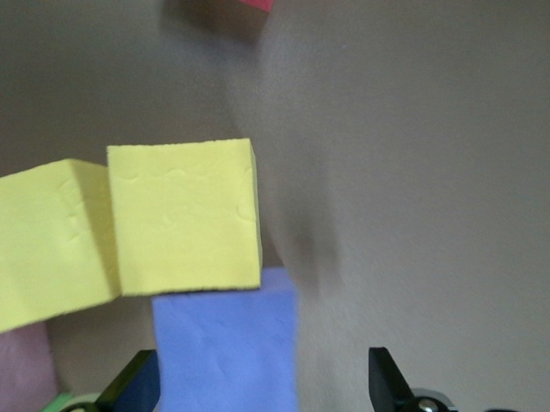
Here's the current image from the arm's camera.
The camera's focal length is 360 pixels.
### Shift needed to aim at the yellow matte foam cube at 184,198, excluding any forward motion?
The horizontal and vertical correction to target the yellow matte foam cube at 184,198 is 0.033 metres left and 0.071 metres up.

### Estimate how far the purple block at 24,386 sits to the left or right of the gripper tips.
I need to move sideways to line up with the purple block at 24,386, and the move is 0.128 metres left.

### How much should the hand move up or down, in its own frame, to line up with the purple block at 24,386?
To bring the jaws onto the purple block at 24,386 vertically in the wrist view, the gripper should travel 0.029 metres down.

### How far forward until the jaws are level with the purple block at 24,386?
The forward offset of the purple block at 24,386 from the gripper's fingertips along the tool axis is 0.020 metres.

